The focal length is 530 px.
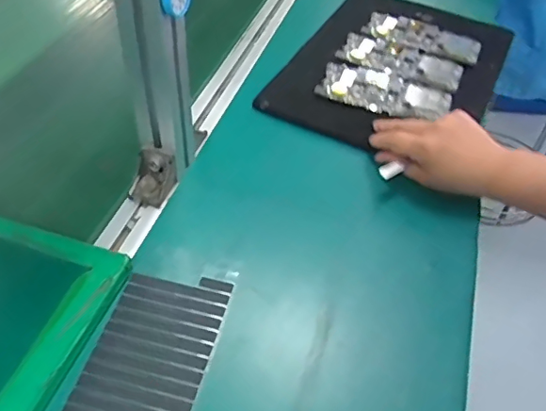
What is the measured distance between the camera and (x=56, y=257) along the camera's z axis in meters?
0.448

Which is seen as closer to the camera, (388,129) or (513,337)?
(388,129)

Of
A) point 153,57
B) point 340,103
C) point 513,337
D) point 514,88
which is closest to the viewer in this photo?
point 153,57

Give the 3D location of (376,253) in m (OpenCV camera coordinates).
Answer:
(0.096, 0.044, 0.496)

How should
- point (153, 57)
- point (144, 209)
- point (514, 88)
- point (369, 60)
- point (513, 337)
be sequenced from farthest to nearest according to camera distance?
point (513, 337) → point (514, 88) → point (369, 60) → point (144, 209) → point (153, 57)

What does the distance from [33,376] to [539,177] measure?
1.519 ft

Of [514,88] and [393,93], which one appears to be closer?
[393,93]

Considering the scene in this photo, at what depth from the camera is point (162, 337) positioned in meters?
0.429

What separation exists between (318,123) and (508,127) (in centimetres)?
109.4

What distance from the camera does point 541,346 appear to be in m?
1.087

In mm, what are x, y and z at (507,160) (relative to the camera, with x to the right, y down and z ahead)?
(213, -41, 485)

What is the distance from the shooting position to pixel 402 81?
642 millimetres

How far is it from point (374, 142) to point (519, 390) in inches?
33.54

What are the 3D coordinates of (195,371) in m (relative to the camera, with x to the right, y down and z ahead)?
(-0.060, 0.129, 0.412)

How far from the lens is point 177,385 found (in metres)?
0.403

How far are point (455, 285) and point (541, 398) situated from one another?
2.759ft

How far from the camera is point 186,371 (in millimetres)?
411

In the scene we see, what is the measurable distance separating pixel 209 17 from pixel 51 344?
960mm

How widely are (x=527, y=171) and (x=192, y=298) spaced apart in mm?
319

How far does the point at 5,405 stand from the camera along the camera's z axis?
0.406m

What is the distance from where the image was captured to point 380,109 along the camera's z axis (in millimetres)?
604

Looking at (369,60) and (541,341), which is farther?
(541,341)

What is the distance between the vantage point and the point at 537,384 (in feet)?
3.699
